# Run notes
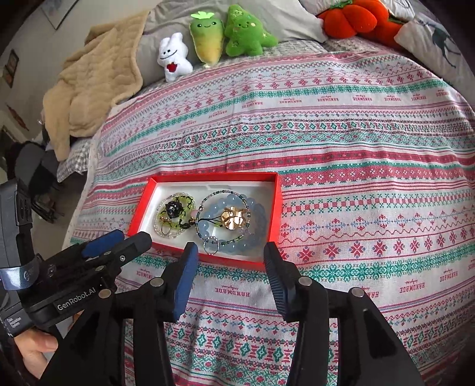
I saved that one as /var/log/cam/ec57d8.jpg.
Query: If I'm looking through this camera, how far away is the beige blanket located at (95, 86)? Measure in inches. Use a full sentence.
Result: The camera's distance to the beige blanket located at (95, 86) comes out to 23.3 inches.
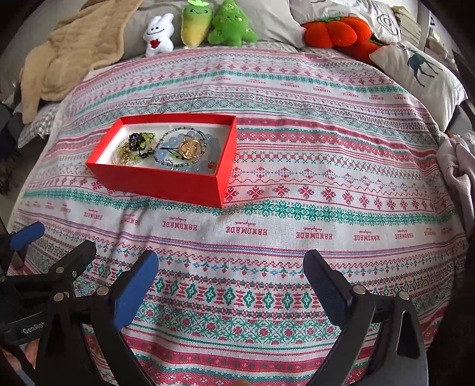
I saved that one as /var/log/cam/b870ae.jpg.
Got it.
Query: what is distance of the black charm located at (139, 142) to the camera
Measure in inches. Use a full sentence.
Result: From where the picture was taken, the black charm located at (139, 142) is about 7.9 inches away.
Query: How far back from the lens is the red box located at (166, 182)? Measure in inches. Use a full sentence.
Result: The camera is separated from the red box located at (166, 182) by 6.9 inches.
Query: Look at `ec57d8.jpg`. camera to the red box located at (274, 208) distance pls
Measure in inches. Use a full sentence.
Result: The distance from the camera to the red box located at (274, 208) is 6.4 inches.
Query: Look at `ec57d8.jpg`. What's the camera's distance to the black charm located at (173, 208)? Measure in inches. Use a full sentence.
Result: The black charm located at (173, 208) is at a depth of 8.5 inches.
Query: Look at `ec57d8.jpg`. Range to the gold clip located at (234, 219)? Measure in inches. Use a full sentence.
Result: The gold clip located at (234, 219) appears at a camera distance of 7.5 inches.
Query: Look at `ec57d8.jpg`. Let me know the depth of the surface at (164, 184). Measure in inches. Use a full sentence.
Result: Looking through the camera, the surface at (164, 184) is about 9.9 inches away.
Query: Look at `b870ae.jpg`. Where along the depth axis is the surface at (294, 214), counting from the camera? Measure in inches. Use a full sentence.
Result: The surface at (294, 214) sits 7.3 inches from the camera.
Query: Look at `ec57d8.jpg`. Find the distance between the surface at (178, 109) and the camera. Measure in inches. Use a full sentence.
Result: The distance between the lens and the surface at (178, 109) is 15.4 inches.
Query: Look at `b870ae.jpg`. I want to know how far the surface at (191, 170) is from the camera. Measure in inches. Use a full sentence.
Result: The range from the camera to the surface at (191, 170) is 7.1 inches.
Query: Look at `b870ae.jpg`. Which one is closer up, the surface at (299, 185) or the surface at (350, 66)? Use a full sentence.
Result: For the surface at (299, 185) versus the surface at (350, 66), closer to the camera is the surface at (299, 185).
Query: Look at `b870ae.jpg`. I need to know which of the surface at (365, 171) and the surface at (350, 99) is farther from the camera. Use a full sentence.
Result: As for the surface at (365, 171) and the surface at (350, 99), the farther away is the surface at (350, 99).
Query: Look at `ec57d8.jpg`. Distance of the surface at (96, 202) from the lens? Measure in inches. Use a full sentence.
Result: The picture puts the surface at (96, 202) at a depth of 13.9 inches.
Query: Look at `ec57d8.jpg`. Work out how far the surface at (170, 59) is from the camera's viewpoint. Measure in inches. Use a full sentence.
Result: As far as I can tell, the surface at (170, 59) is 18.4 inches from the camera.
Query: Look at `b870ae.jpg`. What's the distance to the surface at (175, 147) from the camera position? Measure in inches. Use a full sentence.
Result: Along the camera's viewing axis, the surface at (175, 147) is 7.7 inches out.
